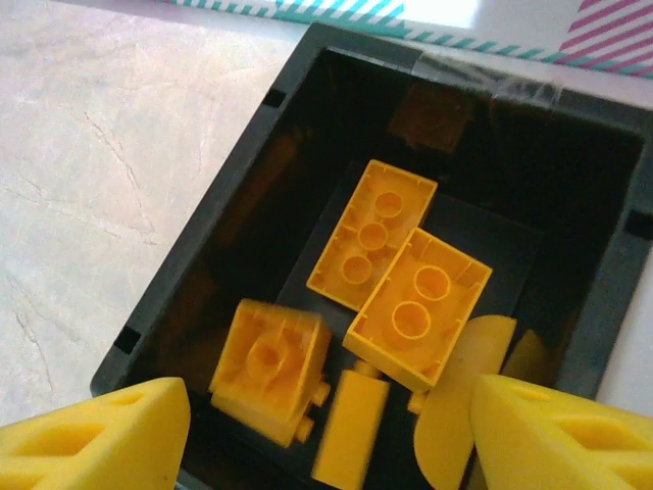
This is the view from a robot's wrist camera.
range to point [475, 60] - 9.0 in
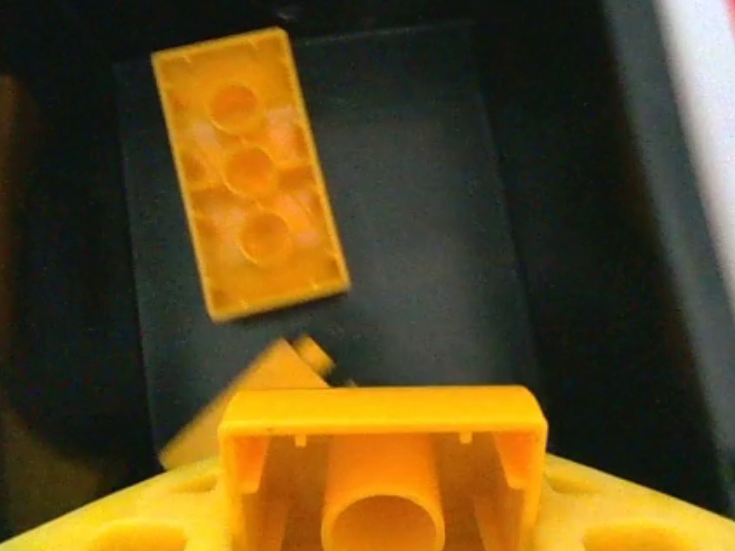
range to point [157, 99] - 6.9 in
